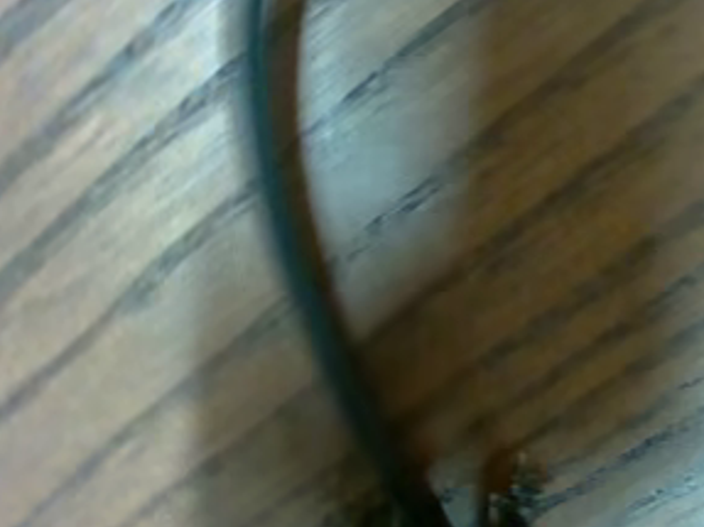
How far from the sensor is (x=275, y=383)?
0.093 meters

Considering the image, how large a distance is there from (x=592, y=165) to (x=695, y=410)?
0.099ft

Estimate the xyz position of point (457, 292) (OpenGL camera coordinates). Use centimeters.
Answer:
(1.2, -0.3, -8.5)

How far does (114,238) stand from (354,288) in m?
0.027

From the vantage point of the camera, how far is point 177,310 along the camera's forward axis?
0.093 m

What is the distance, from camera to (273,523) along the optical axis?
0.099 m

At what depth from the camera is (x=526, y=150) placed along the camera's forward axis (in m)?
0.079

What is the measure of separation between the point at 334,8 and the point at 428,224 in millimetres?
24

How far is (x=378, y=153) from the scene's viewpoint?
0.083m

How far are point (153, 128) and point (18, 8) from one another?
1.8 centimetres

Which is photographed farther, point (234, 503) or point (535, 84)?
point (234, 503)

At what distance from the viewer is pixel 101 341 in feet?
0.313

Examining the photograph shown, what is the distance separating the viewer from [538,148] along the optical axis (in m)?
0.079

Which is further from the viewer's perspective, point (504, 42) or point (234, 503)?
point (234, 503)

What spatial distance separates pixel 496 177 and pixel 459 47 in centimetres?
1.4

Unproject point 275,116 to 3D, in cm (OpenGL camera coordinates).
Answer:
(-0.7, 1.5, -8.4)

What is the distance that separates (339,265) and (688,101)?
0.040 metres

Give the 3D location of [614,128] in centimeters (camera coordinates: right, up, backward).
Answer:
(2.6, 1.4, -7.7)

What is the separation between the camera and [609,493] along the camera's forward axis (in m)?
0.089

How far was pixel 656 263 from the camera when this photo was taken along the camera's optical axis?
0.262 feet
